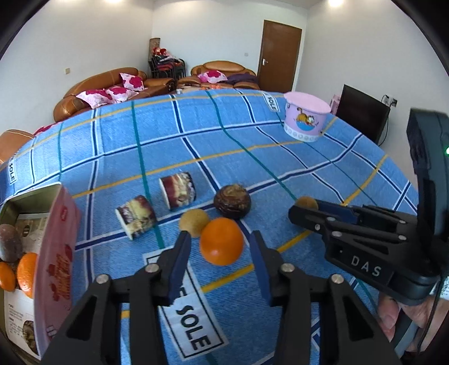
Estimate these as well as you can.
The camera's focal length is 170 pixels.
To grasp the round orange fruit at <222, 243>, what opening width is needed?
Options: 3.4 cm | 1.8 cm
3.4 cm
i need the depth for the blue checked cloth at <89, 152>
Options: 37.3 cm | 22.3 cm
22.3 cm
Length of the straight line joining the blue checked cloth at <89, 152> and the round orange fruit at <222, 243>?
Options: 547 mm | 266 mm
266 mm
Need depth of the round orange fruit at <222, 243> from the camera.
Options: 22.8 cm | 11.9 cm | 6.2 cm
11.9 cm
